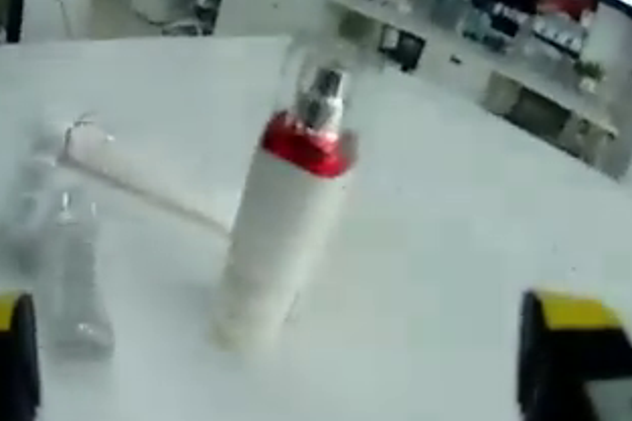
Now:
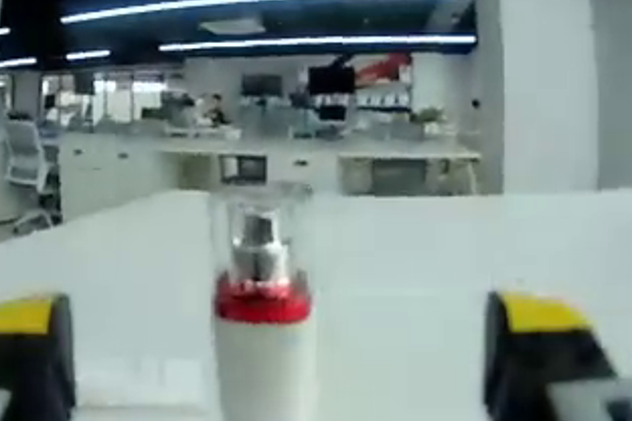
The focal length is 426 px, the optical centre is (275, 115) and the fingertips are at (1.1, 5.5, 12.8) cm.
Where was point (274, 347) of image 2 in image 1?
[300, 191]
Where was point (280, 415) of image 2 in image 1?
[278, 256]
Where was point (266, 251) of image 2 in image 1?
[326, 104]
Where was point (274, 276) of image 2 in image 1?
[324, 128]
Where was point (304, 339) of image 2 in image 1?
[330, 194]
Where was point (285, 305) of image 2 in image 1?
[324, 159]
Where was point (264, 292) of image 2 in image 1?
[311, 139]
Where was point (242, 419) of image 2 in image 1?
[245, 245]
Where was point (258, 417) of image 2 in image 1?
[260, 248]
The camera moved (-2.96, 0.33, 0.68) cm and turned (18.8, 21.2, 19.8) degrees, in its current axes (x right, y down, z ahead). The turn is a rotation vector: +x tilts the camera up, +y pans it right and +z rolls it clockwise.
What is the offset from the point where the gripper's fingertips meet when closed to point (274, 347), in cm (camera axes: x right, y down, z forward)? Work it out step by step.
Same point in image 1: (300, 191)
Lens distortion: significant, but it mostly cancels in the depth
Corrected for the turn = (300, 191) rotated by (-18.8, -21.2, -19.8) degrees = (189, 369)
Disparity in x = 189 - 274 = -85 px
Pixels from centre = 189 - 275 = -86 px
Depth = (focal length × move right - pixels from centre × move ahead) / disparity = (426 × (-2.96) - (-86) × 0.68) / (-85) = (-1260.96 - (-58.48)) / (-85) = -1202.48 / (-85) = 14.1 cm
Right of the camera ≈ -0.1 cm
Down from the camera ≈ 8.6 cm
From the fingertips = (right, down, depth) - fingertips = (-0.1, 8.6, 14.1) - (1.1, 5.5, 12.8) = (-1.2, 3.1, 1.3) cm
Would closing now pinch that exact spot? no
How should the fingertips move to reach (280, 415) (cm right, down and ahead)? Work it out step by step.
Same point in image 1: (278, 256)
Lens distortion: significant, but it mostly cancels in the depth
Corrected for the turn = (278, 256) rotated by (-18.8, -21.2, -19.8) degrees = (190, 467)
Disparity in x = 190 - 280 = -90 px
Pixels from centre = 190 - 275 = -85 px
Depth = (focal length × move right - pixels from centre × move ahead) / disparity = (426 × (-2.96) - (-85) × 0.68) / (-90) = (-1260.96 - (-57.8)) / (-90) = -1203.16 / (-90) = 13.4 cm
Right of the camera ≈ 0.2 cm
Down from the camera ≈ 11.6 cm
From the fingertips = (right, down, depth) - fingertips = (0.2, 11.6, 13.4) - (1.1, 5.5, 12.8) = (-0.9, 6.1, 0.6) cm
Would closing now pinch that exact spot? no
